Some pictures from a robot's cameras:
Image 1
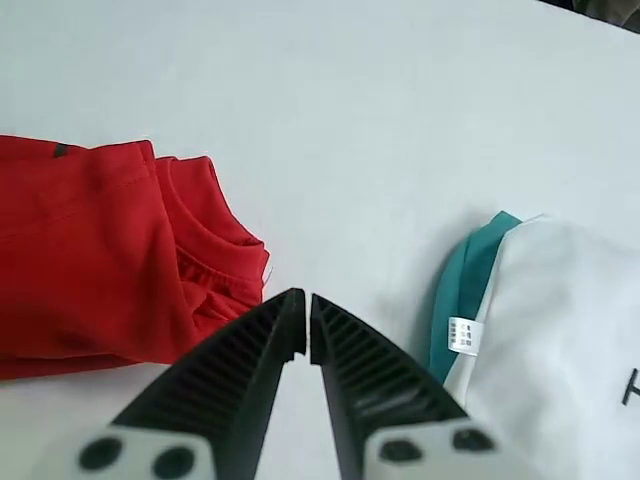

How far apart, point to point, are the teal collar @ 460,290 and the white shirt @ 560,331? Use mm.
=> 50 mm
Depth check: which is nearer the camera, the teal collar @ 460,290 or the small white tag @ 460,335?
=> the small white tag
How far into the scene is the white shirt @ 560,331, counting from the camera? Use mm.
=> 194 mm
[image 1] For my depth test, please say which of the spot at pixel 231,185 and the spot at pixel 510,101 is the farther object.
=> the spot at pixel 510,101
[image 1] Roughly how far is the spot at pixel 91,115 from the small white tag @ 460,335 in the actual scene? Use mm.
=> 214 mm
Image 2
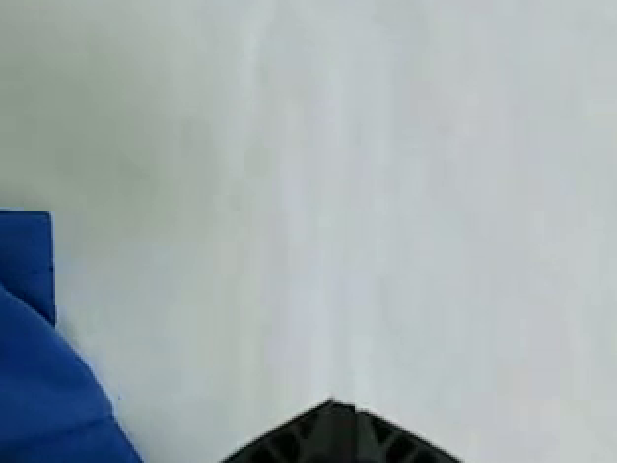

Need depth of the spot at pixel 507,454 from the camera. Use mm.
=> 185 mm
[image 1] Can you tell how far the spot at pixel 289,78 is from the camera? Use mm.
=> 276 mm
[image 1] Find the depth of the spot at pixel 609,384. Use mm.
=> 198 mm
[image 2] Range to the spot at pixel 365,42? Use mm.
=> 179 mm
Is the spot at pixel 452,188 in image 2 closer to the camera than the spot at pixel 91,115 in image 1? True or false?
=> true
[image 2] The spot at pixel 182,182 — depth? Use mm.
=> 189 mm
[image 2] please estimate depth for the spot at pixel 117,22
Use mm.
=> 186 mm
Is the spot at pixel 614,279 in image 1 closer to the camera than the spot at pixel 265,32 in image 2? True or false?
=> false
